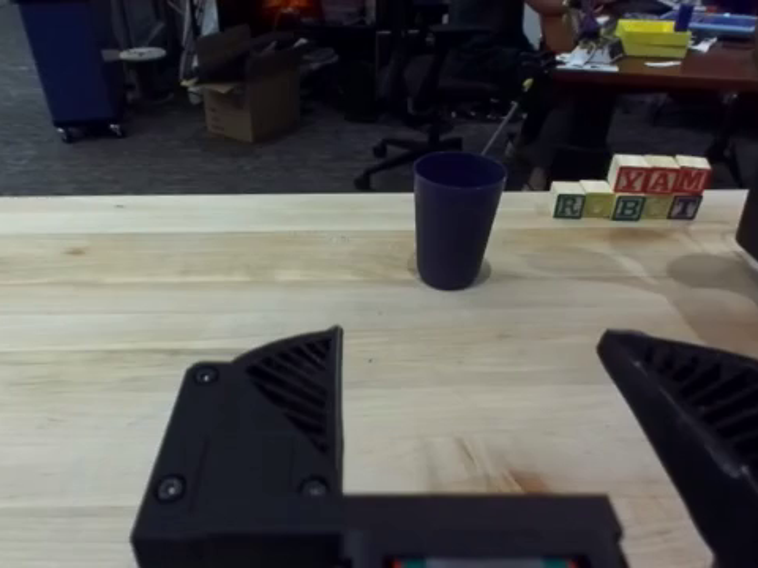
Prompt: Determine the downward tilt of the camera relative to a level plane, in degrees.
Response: 36

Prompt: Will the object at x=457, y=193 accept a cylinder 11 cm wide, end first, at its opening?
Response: No

